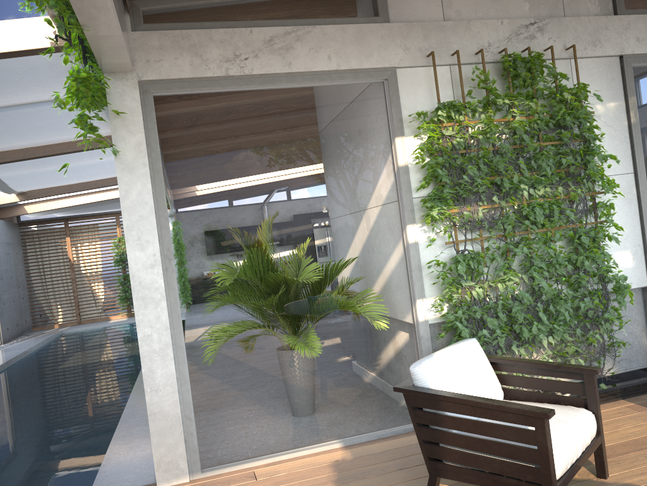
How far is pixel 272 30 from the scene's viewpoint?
389cm

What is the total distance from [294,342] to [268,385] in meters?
0.34

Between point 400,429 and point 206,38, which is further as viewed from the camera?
point 400,429

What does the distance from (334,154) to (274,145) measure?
438mm

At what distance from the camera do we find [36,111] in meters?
7.07

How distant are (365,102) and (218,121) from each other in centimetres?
108

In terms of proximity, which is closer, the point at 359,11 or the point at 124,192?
the point at 124,192

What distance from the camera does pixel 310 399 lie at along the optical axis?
3.95 meters

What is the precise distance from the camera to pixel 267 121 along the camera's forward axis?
12.9ft

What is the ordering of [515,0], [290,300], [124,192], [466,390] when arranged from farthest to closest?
[515,0]
[290,300]
[124,192]
[466,390]

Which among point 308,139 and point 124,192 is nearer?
point 124,192

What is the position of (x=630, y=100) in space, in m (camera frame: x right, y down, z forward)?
(2.52, -1.17, 4.60)

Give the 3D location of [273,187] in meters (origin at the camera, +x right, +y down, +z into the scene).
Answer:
(-0.35, -0.39, 3.92)

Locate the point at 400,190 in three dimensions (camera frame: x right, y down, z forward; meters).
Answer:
(0.57, -0.38, 4.12)

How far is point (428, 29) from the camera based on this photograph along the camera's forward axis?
4.18 metres

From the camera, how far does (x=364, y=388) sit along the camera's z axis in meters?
4.04

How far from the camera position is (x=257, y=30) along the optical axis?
12.7 feet

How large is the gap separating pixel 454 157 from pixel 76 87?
249 centimetres

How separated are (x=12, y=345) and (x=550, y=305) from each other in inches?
491

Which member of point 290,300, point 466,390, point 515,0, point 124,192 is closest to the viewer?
point 466,390

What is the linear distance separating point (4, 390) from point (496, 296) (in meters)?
7.29

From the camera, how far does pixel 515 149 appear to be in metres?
4.17

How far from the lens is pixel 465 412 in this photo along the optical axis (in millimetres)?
2694
